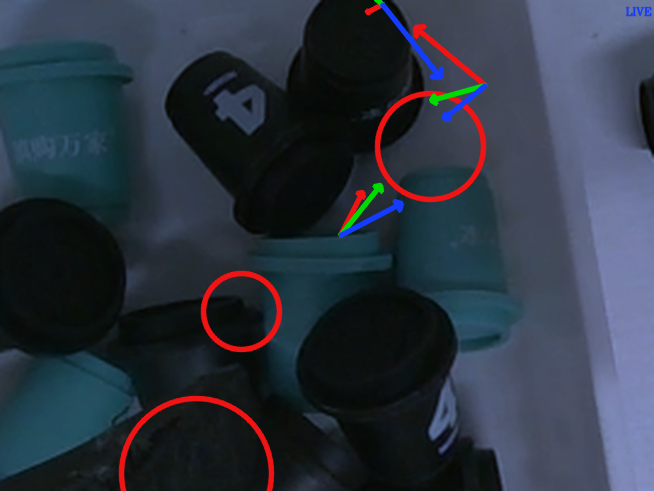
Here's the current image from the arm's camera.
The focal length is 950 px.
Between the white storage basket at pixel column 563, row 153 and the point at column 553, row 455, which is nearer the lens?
the white storage basket at pixel column 563, row 153
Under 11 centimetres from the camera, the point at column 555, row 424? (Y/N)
N
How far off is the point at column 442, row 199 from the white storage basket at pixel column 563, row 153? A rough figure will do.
4 centimetres
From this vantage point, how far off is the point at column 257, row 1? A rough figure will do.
27 centimetres
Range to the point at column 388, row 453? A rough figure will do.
21 centimetres
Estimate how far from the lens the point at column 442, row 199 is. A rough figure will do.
24 centimetres
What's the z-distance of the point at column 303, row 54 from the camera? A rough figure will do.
23 centimetres
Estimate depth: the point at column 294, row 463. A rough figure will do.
21 centimetres
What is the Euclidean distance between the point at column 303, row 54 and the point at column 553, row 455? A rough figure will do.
12 centimetres
